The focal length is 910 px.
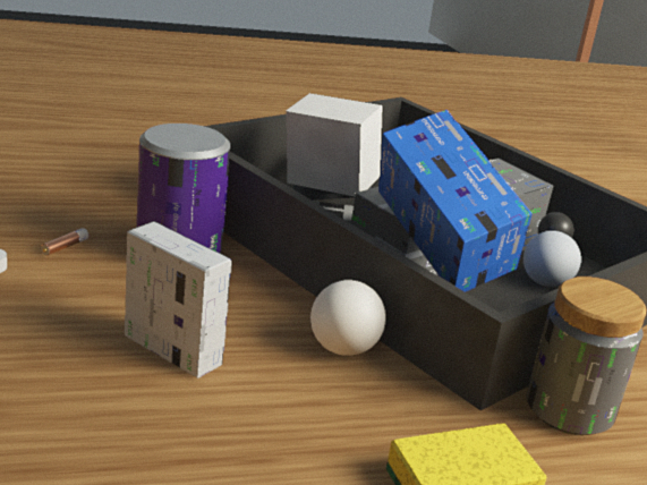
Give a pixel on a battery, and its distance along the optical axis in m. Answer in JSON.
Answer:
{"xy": [65, 241], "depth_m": 0.793}

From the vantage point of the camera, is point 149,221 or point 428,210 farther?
point 149,221

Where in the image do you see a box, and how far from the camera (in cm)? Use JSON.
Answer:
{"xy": [176, 298], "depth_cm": 64.0}

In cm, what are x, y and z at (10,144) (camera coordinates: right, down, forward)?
(-33.1, -10.4, 98.9)

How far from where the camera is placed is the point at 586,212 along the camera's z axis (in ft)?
2.930

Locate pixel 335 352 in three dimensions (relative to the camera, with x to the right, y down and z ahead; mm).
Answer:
(9, 83, 688)

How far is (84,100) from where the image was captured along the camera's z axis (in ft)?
3.745

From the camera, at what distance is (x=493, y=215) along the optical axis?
0.673m

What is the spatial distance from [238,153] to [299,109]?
0.328 ft

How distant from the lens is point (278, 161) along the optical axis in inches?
38.08

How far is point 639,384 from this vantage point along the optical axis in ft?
2.333

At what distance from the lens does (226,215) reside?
0.855 m

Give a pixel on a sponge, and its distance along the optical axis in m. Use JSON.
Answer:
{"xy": [465, 471], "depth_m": 0.556}

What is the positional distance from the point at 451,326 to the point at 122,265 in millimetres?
294

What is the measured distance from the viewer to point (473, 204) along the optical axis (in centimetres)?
68.0

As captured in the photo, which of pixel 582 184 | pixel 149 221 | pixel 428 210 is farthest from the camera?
pixel 582 184

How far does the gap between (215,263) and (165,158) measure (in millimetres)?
149

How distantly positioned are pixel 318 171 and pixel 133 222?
0.588 ft

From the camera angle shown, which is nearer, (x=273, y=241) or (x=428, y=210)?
(x=428, y=210)

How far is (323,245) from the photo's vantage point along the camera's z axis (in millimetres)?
754
